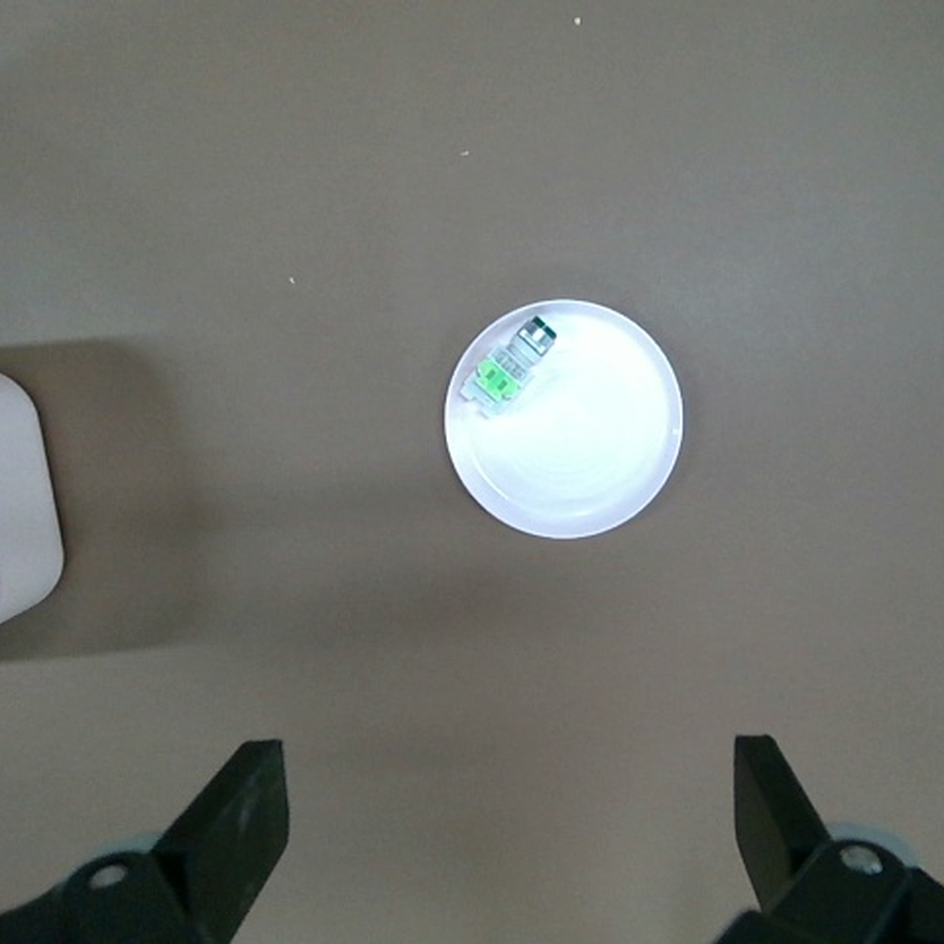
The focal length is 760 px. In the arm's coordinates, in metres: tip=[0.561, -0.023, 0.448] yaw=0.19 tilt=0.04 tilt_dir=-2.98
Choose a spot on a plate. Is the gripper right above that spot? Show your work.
Plate: at (577, 461)
Where the gripper would land: (564, 485)
Offset right in the image ≈ 0.010 m
Offset up in the image ≈ 0.019 m
Image right, in the arm's axes = (cos(yaw), sin(yaw)) = (cos(0.19), sin(0.19)) = (0.982, 0.189)
Image up, in the arm's axes = (-sin(yaw), cos(yaw)) = (-0.189, 0.982)
Move = offset right * image right + offset up * image up = 0.010 * (0.982, 0.189) + 0.019 * (-0.189, 0.982) = (0.006, 0.021) m
Goal = tip + move = (0.561, -0.023) + (0.006, 0.021) = (0.567, -0.002) m
Distance to move = sqrt(0.006^2 + 0.021^2) = 0.022 m
Lined up (within 0.02 m)? 0.022 >= 0.02, so no
